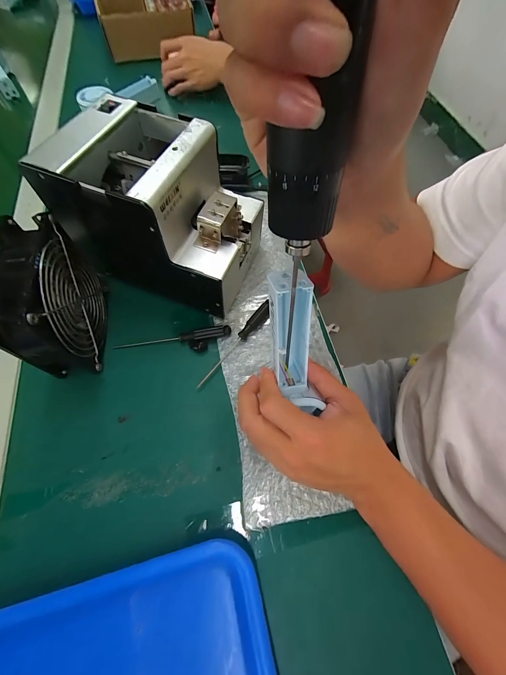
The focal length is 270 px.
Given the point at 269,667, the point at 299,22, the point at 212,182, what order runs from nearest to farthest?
the point at 299,22, the point at 269,667, the point at 212,182

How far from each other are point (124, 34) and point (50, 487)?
2.843 ft

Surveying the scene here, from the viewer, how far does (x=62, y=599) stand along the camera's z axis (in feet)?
0.65

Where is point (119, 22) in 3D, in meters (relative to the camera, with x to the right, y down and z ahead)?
(-0.276, -0.650, 0.567)

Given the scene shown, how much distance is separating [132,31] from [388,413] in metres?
0.91

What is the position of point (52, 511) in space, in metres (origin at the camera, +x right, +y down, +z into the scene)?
(-0.177, 0.154, 0.242)

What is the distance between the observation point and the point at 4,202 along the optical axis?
1.15 metres

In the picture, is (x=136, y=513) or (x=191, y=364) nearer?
(x=136, y=513)

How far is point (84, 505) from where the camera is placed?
0.805ft

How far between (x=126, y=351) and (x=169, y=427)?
0.10 metres

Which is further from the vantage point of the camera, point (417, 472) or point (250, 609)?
point (417, 472)

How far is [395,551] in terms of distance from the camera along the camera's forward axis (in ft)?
0.74

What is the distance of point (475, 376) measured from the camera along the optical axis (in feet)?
0.90

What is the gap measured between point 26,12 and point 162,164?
3.927 ft

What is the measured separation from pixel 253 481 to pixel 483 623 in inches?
7.80

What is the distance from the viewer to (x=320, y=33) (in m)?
0.08

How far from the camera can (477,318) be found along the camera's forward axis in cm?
27.0

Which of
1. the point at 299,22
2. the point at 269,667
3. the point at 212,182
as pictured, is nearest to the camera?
the point at 299,22

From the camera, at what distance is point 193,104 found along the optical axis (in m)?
0.54

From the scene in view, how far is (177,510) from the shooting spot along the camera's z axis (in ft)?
0.81

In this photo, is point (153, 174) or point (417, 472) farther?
point (417, 472)

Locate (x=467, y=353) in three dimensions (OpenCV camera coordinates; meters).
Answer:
(0.221, 0.016, 0.283)

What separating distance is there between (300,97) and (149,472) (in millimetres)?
290
